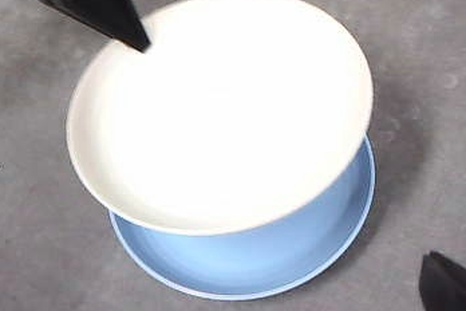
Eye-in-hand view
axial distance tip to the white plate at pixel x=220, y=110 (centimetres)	28.7
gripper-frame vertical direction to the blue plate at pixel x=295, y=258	down
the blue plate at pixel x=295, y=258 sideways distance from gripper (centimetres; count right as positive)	6.7
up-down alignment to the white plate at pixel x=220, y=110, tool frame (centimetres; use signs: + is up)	-6.7
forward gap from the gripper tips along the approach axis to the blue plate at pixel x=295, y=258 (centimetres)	25.6
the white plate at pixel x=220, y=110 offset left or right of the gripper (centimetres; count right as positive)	1.5
